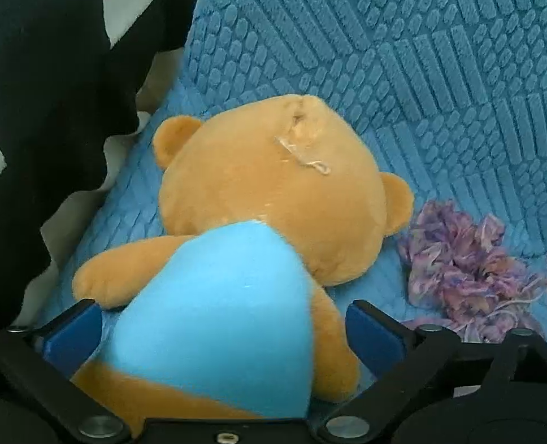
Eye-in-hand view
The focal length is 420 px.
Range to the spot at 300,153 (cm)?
15.1
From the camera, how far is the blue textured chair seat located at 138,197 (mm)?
239
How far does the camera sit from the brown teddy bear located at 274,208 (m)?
0.148
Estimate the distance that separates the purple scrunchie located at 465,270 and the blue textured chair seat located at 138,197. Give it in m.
0.205
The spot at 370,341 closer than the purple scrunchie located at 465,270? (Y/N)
Y
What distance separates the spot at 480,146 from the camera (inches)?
9.1
